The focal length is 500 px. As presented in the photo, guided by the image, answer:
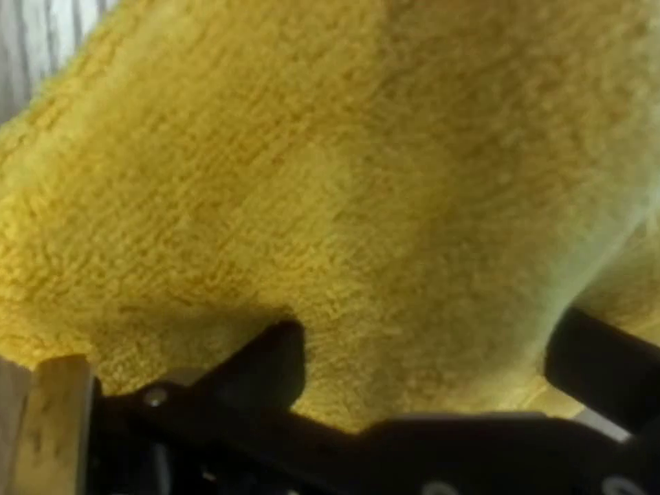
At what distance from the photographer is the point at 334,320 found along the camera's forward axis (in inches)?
5.34

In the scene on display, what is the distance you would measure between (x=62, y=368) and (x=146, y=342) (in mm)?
28

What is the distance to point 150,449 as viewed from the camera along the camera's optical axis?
0.088 m

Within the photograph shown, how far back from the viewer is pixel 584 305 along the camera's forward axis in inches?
5.43

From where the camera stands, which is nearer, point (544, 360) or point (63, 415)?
point (63, 415)

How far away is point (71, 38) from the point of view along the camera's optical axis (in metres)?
0.105

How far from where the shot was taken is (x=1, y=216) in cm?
10.4

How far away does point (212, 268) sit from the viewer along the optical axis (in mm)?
124

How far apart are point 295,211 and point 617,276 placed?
89mm

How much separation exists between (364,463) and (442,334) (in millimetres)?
64

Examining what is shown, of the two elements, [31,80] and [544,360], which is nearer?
[31,80]

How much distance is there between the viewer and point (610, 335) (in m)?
0.121

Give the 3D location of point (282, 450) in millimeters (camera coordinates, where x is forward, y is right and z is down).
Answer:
(79, -7, 32)

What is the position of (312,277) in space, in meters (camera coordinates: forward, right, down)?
(0.130, -0.005, 0.008)

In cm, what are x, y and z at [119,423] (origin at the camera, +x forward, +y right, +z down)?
(9.1, -3.8, 3.2)

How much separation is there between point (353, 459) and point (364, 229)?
0.204 ft

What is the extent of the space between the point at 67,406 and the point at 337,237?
0.225ft

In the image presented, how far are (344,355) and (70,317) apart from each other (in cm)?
7.0

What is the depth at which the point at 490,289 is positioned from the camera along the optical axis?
0.127 metres

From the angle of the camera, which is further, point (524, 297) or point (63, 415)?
point (524, 297)

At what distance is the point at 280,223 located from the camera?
0.407 ft
